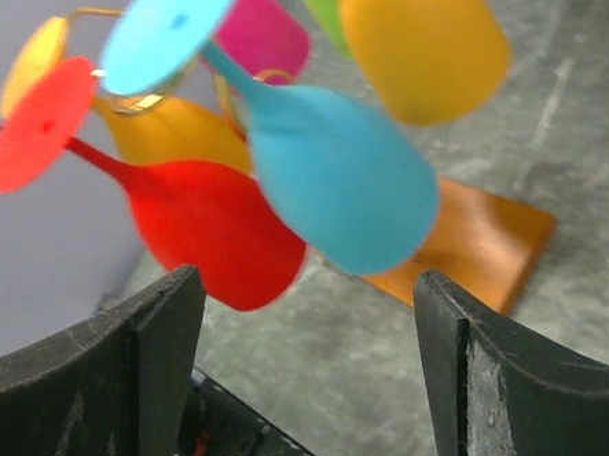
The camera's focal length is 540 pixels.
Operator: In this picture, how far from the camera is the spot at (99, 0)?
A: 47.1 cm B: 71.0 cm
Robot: B: 71.0 cm
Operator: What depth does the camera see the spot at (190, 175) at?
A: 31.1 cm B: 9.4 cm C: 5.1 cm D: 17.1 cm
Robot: A: 31.1 cm
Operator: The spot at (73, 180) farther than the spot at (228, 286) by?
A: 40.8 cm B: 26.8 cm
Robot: A: 40.8 cm
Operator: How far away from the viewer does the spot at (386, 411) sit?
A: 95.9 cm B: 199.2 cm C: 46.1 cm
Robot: C: 46.1 cm
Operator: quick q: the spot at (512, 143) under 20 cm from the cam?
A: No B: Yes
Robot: A: No
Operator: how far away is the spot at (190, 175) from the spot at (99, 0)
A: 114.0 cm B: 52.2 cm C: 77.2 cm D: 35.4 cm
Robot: B: 52.2 cm
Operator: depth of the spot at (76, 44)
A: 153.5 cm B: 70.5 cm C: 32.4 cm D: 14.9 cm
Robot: B: 70.5 cm
